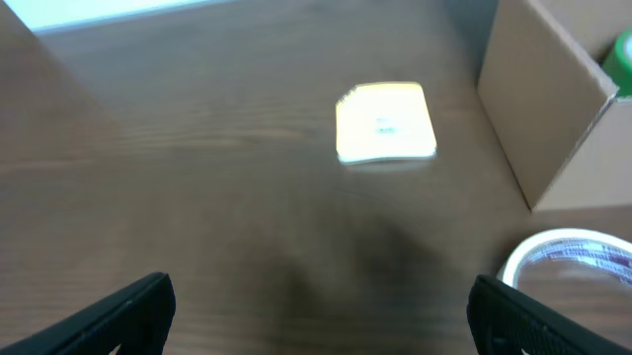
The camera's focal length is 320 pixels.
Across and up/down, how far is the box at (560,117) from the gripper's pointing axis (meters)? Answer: The sideways and vertical offset from the gripper's axis to the box at (560,117) is 0.133 m to the right and 0.025 m up.
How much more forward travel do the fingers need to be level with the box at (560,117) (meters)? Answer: To be level with the box at (560,117), the gripper must still advance 0.100 m.
